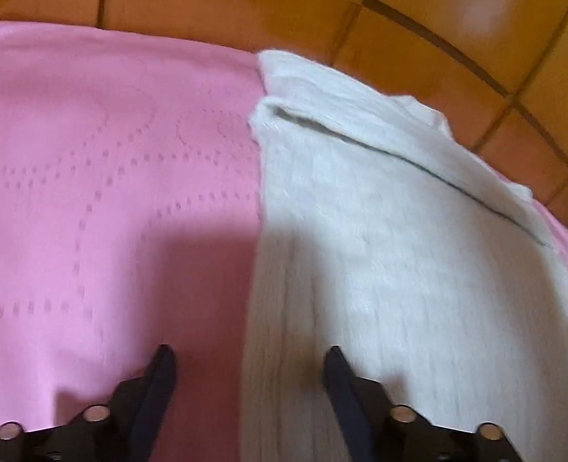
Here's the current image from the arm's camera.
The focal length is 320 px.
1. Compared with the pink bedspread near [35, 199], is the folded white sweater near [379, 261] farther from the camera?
yes
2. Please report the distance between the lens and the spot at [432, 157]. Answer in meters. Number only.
0.276
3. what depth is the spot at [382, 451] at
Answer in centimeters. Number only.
6.3
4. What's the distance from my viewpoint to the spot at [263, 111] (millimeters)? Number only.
226
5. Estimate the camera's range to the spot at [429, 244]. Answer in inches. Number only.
8.1
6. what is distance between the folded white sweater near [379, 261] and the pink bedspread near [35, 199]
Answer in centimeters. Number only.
18.3
